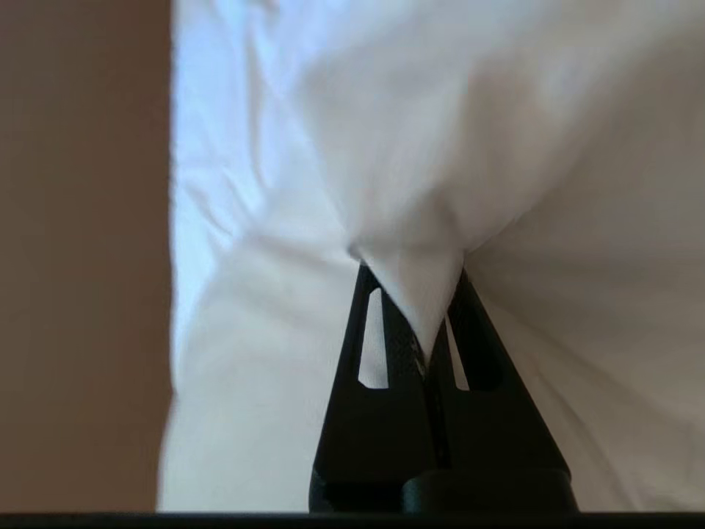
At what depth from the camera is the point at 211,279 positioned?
1.881ft

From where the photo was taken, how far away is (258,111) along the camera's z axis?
1.740ft

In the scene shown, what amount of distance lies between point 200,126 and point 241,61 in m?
0.100

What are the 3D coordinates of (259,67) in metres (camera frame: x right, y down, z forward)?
(-0.103, -0.218, 0.531)

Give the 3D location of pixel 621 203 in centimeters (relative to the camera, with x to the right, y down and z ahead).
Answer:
(9.4, -2.1, 16.0)

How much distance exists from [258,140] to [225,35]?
15.3cm

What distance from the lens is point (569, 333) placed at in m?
0.179

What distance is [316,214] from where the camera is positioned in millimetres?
473

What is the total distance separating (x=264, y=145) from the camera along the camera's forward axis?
52.2 centimetres

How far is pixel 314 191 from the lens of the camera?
476mm

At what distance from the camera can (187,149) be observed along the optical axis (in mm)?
617

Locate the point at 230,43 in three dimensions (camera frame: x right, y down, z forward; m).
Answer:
(-0.143, -0.260, 0.564)

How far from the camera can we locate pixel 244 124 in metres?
0.544

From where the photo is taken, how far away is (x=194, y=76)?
611mm
